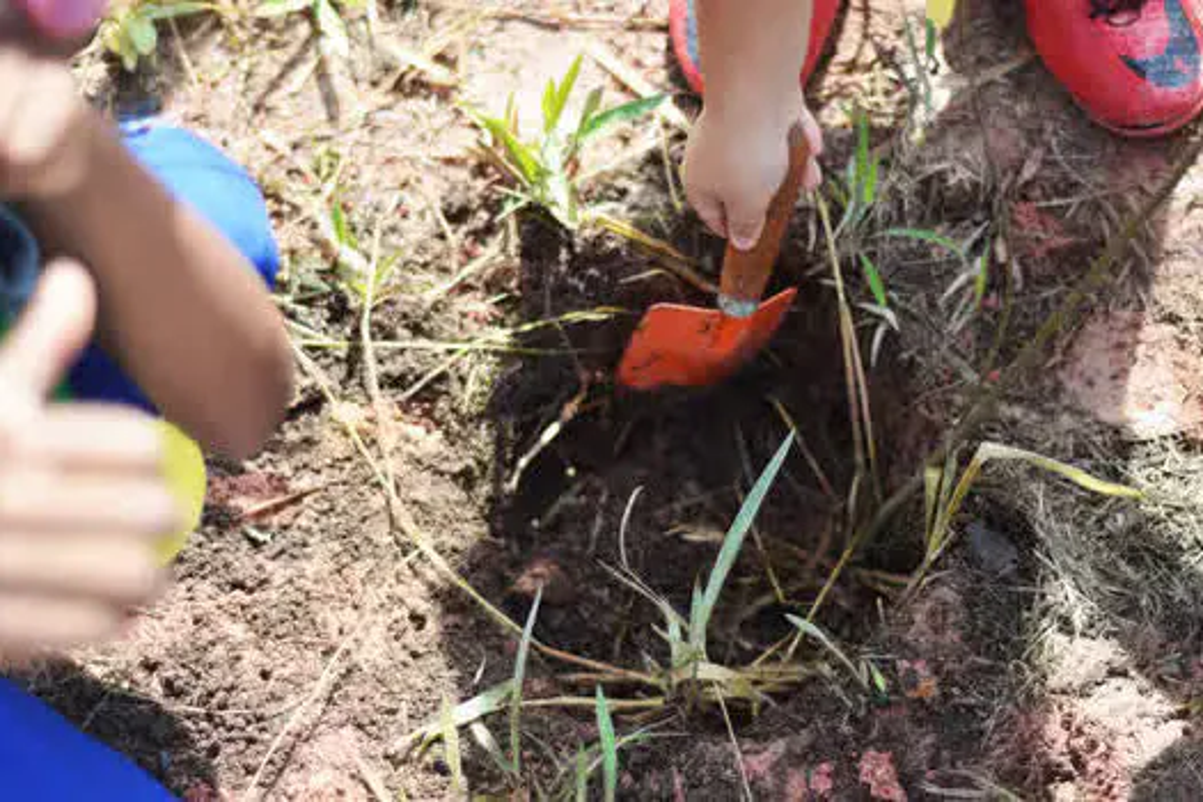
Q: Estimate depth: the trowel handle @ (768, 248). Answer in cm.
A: 101.0 centimetres
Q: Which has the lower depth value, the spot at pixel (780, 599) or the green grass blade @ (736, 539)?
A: The green grass blade @ (736, 539)
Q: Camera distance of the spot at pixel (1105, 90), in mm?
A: 1107 millimetres
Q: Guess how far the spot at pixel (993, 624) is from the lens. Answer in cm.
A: 97.5 centimetres
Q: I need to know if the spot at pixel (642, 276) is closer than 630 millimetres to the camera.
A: No
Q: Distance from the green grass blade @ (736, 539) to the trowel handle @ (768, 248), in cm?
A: 19.2 centimetres
